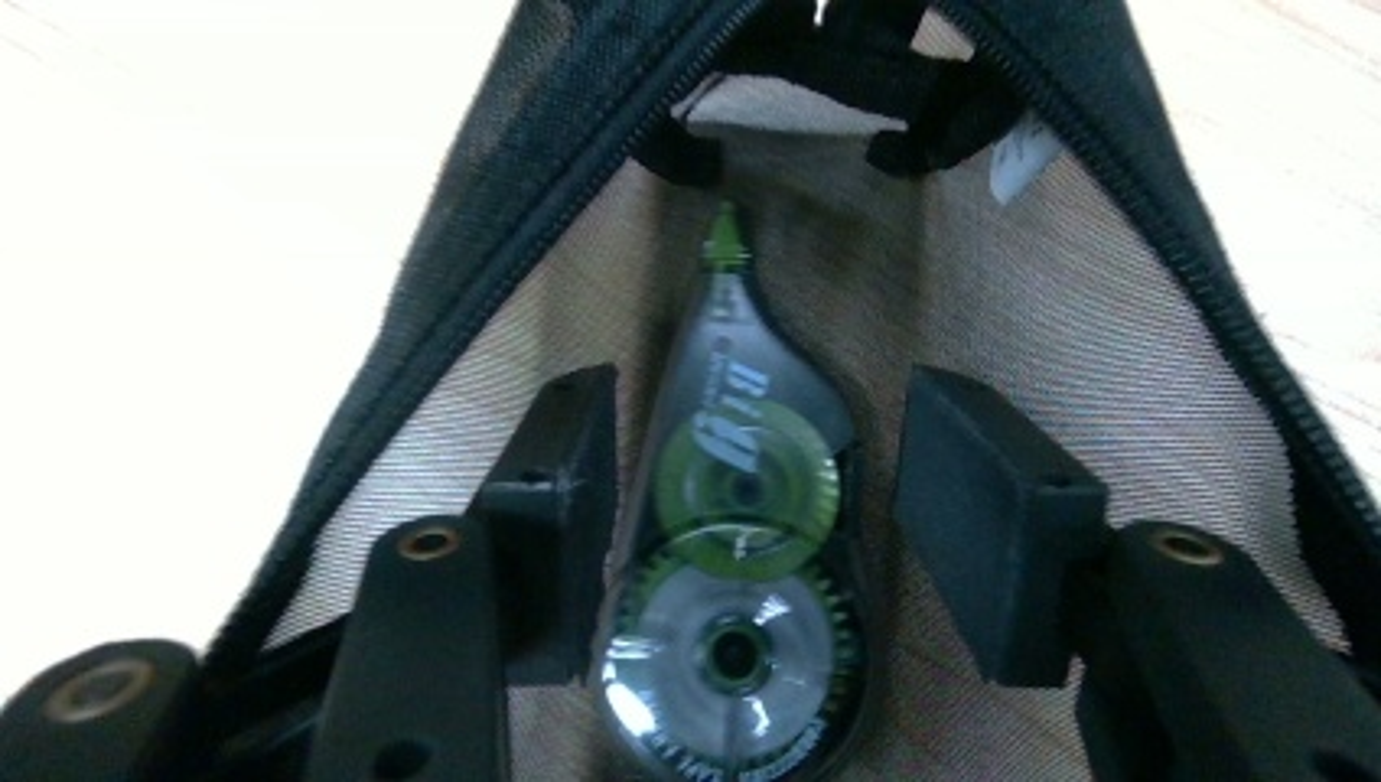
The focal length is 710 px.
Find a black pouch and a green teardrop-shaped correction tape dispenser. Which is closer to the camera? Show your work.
Black pouch: at (1063, 294), depth ≈ 13.3 cm
Green teardrop-shaped correction tape dispenser: at (731, 676), depth ≈ 9.6 cm
Depths: 9.6 < 13.3
Closer: green teardrop-shaped correction tape dispenser
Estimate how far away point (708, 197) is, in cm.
13.9
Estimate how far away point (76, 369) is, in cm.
14.7
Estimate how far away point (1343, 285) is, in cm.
12.9
